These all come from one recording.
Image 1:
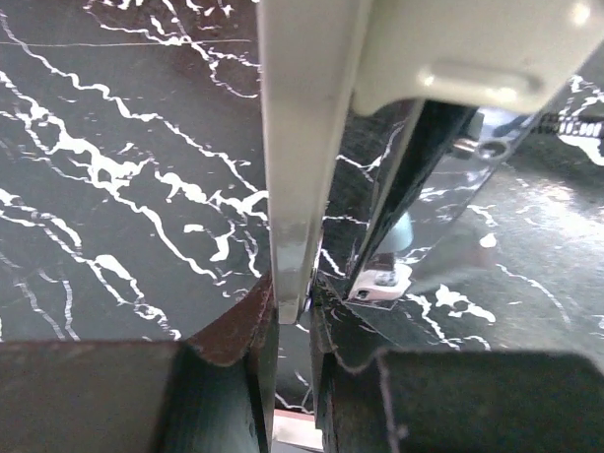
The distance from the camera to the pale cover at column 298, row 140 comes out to 2.1 inches.
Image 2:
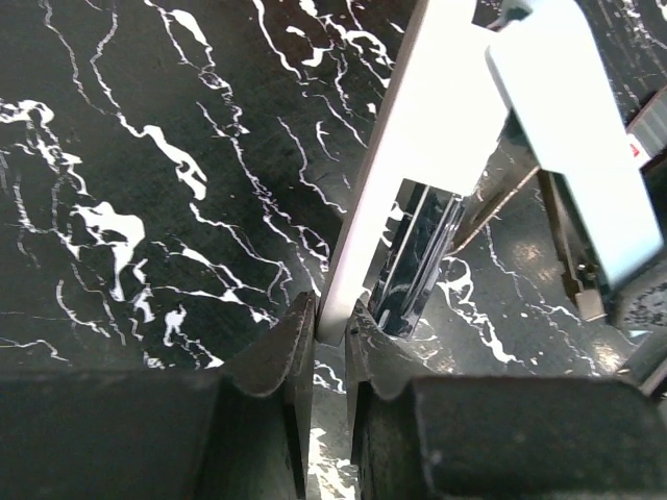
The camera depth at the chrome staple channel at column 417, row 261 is 4.6 inches.
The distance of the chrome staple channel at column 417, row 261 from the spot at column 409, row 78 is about 2.0 inches.
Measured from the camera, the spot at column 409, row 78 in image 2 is 3.5 inches away.
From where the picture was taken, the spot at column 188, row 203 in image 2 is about 9.5 inches away.
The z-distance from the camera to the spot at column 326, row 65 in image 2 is 10.3 inches.
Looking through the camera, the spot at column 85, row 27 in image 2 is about 9.1 inches away.
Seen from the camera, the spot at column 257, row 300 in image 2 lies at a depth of 9.7 inches.
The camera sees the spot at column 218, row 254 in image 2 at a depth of 9.5 inches.
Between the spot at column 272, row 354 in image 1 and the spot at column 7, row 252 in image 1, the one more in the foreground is the spot at column 272, row 354 in image 1.
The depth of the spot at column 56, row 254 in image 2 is 8.8 inches.
